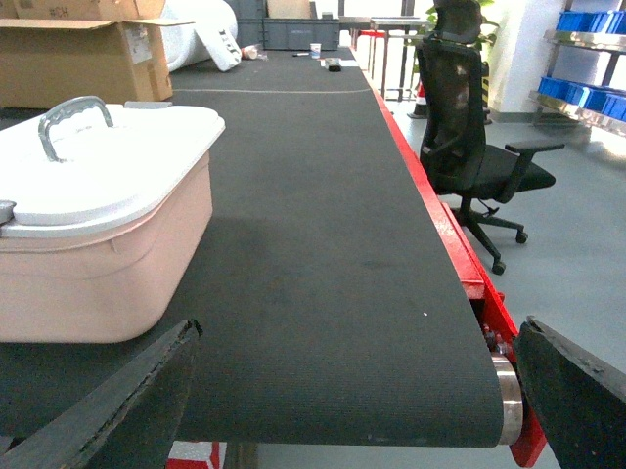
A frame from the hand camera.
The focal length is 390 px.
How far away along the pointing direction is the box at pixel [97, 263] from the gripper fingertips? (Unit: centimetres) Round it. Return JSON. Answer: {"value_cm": 18}
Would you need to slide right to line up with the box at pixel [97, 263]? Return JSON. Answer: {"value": false}
